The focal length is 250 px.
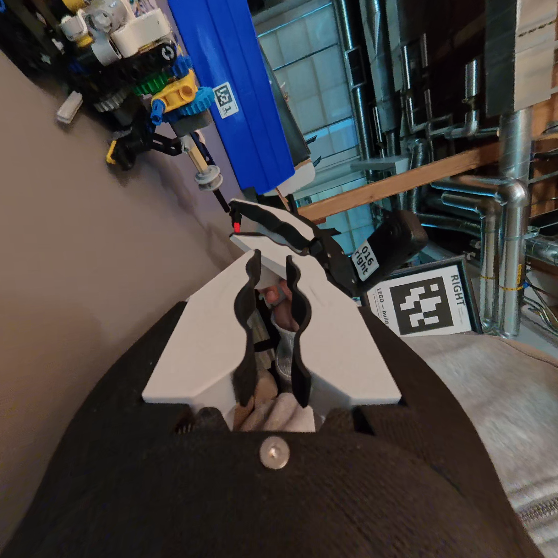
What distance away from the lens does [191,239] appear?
20.5 centimetres

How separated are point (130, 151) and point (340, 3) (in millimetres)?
6967

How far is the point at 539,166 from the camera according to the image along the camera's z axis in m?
2.544

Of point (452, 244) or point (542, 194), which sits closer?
point (542, 194)

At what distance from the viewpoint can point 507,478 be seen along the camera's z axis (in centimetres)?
19.8

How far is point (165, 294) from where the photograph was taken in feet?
0.492

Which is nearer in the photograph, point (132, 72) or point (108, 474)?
point (108, 474)

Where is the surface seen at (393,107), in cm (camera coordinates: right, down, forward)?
(209.9, -314.6, 465.7)

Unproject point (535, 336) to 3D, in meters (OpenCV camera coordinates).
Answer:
(2.670, 0.592, 2.640)

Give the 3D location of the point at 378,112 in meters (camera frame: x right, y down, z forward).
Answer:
(1.889, -3.180, 4.839)

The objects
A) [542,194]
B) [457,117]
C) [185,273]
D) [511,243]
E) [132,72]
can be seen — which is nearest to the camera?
[132,72]

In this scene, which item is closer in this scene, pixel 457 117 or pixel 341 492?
pixel 341 492

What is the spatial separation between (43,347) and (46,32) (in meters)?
0.129

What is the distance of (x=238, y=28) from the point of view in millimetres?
352

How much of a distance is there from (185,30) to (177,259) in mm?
393

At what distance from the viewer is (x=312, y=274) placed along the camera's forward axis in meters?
0.112

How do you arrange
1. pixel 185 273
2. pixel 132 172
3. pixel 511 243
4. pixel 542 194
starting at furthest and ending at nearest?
pixel 542 194 → pixel 511 243 → pixel 185 273 → pixel 132 172

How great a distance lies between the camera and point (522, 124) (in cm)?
211.4

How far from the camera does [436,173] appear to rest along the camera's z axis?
8.933ft

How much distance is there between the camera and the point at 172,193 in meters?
0.196

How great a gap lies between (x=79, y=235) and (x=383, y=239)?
25.0cm

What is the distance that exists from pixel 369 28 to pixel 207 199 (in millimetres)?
5997

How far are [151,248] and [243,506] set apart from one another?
0.459 ft
